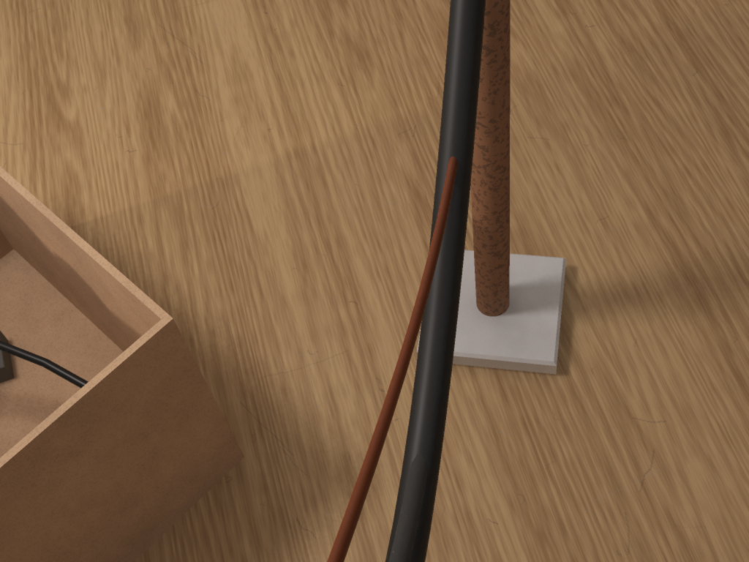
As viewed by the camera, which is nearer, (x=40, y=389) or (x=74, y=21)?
(x=40, y=389)

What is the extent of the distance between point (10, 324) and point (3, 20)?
0.331 metres

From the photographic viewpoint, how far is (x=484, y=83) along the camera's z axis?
19.72 inches

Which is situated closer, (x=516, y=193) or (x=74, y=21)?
(x=516, y=193)

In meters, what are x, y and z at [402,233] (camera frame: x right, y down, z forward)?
(0.020, -0.035, 0.744)

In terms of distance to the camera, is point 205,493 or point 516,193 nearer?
point 205,493

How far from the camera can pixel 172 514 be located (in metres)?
0.632

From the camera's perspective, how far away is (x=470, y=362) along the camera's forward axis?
2.208 feet

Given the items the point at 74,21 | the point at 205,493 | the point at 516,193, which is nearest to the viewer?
the point at 205,493

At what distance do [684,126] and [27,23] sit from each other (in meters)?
0.568

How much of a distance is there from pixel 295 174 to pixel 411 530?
467mm

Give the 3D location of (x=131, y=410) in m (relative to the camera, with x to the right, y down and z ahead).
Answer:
(-0.126, 0.067, 0.537)

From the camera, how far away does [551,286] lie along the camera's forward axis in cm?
68.8

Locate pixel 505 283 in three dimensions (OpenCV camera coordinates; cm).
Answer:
(8.2, 0.2, 65.3)

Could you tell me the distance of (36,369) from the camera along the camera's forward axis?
71.0cm

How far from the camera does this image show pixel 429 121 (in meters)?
0.800

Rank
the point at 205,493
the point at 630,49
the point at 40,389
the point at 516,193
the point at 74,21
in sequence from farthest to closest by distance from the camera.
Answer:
the point at 74,21, the point at 630,49, the point at 516,193, the point at 40,389, the point at 205,493

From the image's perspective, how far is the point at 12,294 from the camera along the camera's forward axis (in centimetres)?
74.8

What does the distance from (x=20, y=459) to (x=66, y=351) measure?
0.231 m

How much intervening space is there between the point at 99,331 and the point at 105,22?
32.2 centimetres

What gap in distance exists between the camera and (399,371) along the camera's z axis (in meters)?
0.311

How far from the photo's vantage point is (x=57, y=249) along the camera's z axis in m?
0.616

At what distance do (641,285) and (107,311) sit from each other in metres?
0.351
